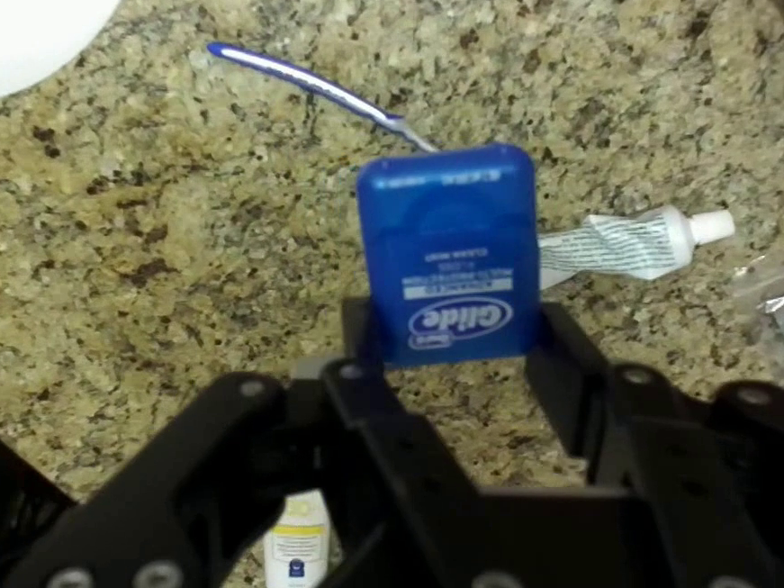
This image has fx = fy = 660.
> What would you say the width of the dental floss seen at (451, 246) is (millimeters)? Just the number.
41
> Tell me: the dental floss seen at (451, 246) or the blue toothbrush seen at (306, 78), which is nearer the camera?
dental floss
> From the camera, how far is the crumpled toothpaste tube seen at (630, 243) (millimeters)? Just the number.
363
